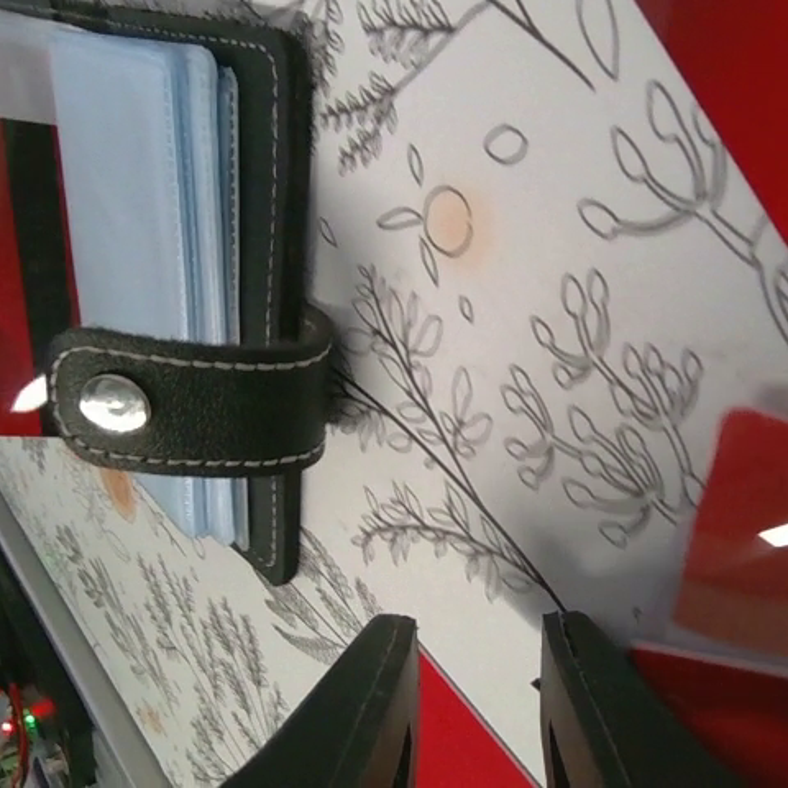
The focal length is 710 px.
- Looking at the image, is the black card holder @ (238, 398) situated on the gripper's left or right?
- Left
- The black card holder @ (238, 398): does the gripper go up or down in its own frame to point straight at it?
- Up
